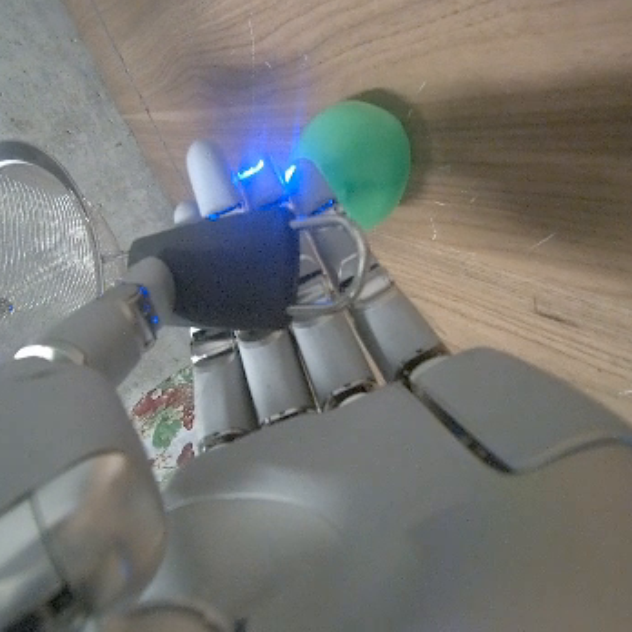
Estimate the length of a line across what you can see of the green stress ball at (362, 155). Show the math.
True size: about 6.1 cm
Edge pixels: (324, 110), (400, 199)
Size in the image = sqrt((400 - 324)^2 + (199 - 110)^2) = 117 px
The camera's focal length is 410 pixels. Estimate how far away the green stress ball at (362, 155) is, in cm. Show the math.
Depth = focal length * true size / size in the image = 410 * 6.1 / 117 = 21.4 cm
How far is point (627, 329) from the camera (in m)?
0.191
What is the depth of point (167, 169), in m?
0.805
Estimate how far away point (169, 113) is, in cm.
59.8
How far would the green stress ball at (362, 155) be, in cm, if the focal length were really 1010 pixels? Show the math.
Depth = focal length * true size / size in the image = 1010 * 6.1 / 117 = 52.7 cm
